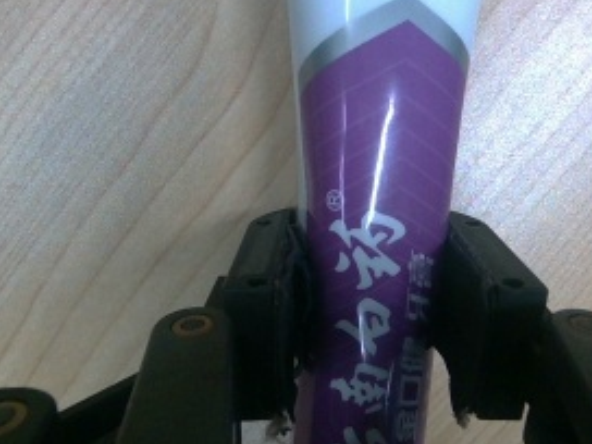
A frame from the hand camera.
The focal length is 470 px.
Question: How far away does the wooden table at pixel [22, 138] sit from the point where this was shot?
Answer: The camera is 4.1 inches from the wooden table at pixel [22, 138].

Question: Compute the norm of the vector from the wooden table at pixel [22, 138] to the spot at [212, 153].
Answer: It's about 1.6 inches.

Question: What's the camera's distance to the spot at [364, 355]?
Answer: Approximately 2.9 inches.

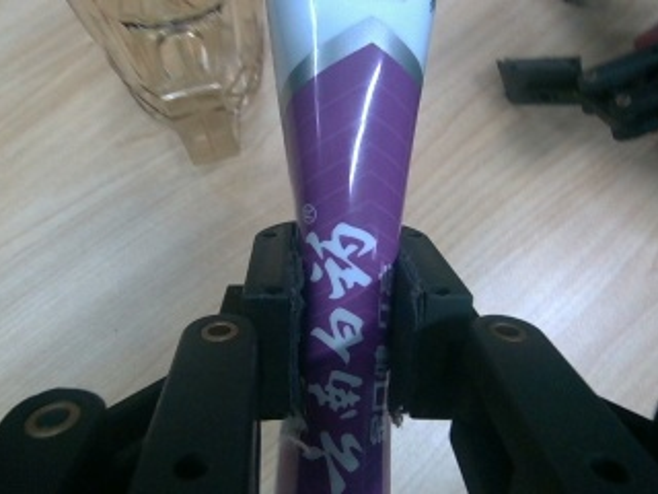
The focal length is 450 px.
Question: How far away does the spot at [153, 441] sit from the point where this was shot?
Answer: The camera is 2.0 inches from the spot at [153, 441].

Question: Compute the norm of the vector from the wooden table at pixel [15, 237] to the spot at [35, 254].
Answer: It's about 0.5 inches.

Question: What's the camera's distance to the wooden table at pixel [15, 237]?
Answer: Approximately 8.2 inches.

